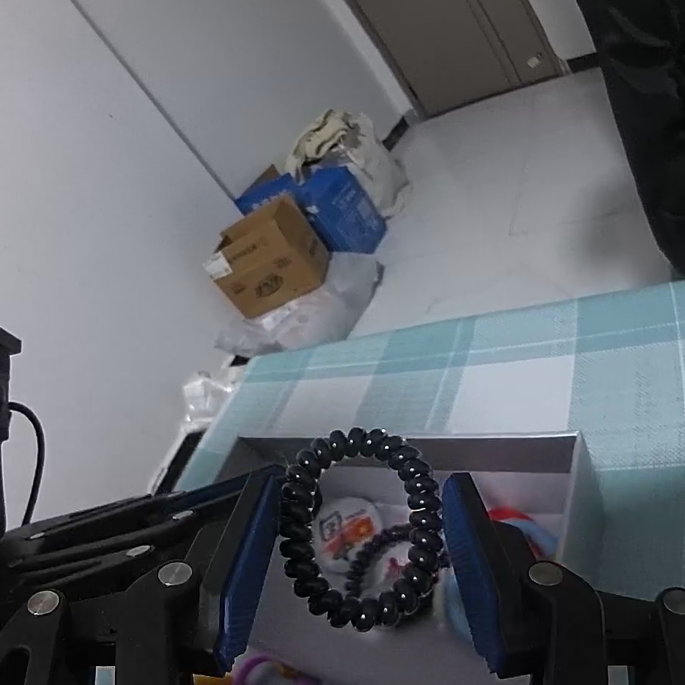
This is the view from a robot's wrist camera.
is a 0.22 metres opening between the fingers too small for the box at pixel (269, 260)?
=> yes
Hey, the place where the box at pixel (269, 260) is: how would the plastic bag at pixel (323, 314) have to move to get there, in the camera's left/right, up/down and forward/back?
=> 0.138 metres left, 0.138 metres up, 0.000 metres forward
